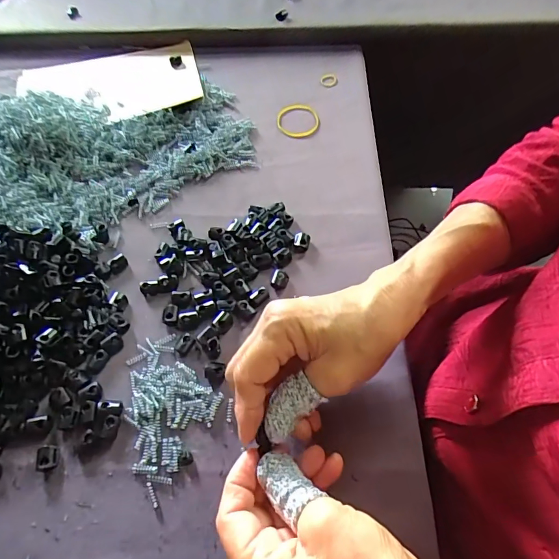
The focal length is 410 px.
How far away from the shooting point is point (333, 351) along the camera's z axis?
0.729ft

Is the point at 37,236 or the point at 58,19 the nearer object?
the point at 37,236

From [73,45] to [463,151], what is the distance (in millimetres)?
610

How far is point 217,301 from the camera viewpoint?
31.7cm

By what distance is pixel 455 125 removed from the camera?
645 millimetres

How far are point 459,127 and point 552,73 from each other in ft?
0.502

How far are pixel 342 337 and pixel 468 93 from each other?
0.540 m

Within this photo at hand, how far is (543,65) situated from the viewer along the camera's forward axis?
0.611 metres

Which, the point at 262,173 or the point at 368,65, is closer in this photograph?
the point at 262,173

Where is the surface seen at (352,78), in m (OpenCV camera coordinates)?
(0.085, -0.235, 0.481)

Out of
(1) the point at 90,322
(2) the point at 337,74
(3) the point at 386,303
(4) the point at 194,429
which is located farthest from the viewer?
(2) the point at 337,74

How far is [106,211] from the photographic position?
37.5 centimetres

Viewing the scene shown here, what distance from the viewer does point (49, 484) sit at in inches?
10.26

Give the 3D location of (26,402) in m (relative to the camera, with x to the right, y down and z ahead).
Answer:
(-0.175, 0.085, 0.284)

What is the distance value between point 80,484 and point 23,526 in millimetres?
37

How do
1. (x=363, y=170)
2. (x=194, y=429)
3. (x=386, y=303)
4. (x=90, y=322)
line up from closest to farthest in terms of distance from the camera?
(x=386, y=303)
(x=194, y=429)
(x=90, y=322)
(x=363, y=170)

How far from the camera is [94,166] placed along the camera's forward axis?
0.400 m

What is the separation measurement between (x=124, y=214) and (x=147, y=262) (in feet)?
0.197

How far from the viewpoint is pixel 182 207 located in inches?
14.90

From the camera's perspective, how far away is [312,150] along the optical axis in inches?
16.55

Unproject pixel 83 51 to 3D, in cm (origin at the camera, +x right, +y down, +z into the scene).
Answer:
(-25.7, -30.0, 54.1)

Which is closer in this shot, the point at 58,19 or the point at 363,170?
the point at 363,170

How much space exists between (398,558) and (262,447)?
89mm
